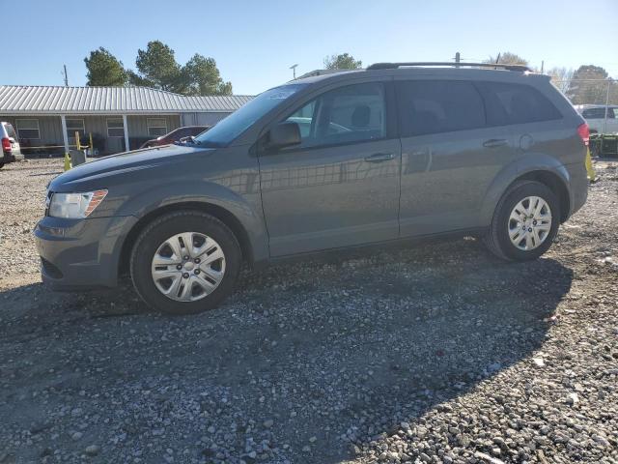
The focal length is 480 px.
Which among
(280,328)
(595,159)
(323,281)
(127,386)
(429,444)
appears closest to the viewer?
(429,444)

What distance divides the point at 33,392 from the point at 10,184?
1350cm

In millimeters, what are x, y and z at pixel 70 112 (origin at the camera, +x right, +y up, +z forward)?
(-14232, 7130, 28859)

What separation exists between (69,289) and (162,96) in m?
33.0

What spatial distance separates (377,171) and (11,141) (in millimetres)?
19795

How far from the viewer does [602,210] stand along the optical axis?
734 centimetres

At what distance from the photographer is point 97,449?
235 cm

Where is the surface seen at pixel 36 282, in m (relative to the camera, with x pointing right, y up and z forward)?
(-2.71, -0.50, 4.79)

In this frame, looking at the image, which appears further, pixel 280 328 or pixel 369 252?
pixel 369 252

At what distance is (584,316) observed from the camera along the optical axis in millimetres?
3707

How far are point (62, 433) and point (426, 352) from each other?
220cm

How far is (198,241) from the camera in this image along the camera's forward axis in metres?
3.86

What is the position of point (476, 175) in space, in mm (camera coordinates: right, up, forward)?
(1600, 539, 4609)

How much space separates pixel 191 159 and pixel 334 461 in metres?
2.52

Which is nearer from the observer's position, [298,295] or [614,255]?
[298,295]

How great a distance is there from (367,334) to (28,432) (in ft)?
7.02

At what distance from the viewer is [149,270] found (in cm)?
376

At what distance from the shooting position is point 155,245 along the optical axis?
3744 mm

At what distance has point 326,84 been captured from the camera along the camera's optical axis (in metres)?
4.26

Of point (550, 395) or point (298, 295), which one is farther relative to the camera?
point (298, 295)

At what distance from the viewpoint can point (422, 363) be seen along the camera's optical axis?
310 centimetres

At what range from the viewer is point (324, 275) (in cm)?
470

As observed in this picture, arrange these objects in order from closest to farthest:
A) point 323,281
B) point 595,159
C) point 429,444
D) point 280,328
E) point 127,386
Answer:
point 429,444, point 127,386, point 280,328, point 323,281, point 595,159
